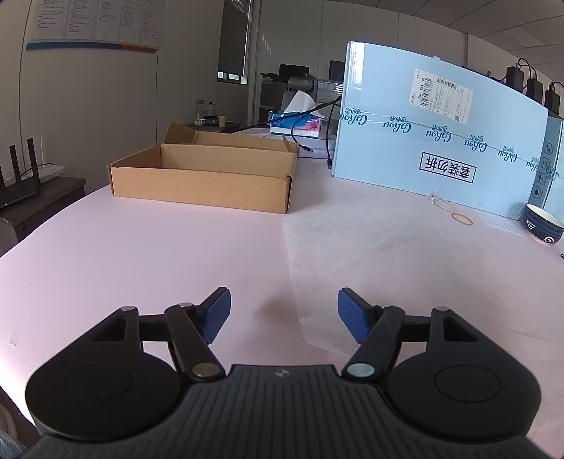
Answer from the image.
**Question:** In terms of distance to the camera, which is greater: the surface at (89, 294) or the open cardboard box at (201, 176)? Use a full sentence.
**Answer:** Of the surface at (89, 294) and the open cardboard box at (201, 176), the more remote from the camera is the open cardboard box at (201, 176).

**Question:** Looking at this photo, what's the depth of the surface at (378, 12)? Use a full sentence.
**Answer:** From the lens, the surface at (378, 12) is about 285.9 cm away.

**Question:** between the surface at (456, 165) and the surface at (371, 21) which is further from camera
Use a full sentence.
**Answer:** Of the pair the surface at (456, 165) and the surface at (371, 21), the one farther out is the surface at (371, 21).

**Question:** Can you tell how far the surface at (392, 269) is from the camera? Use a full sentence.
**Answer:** Measured from the camera, the surface at (392, 269) is 25.1 cm away.

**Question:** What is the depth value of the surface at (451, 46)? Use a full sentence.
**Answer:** Looking through the camera, the surface at (451, 46) is about 280.3 cm away.

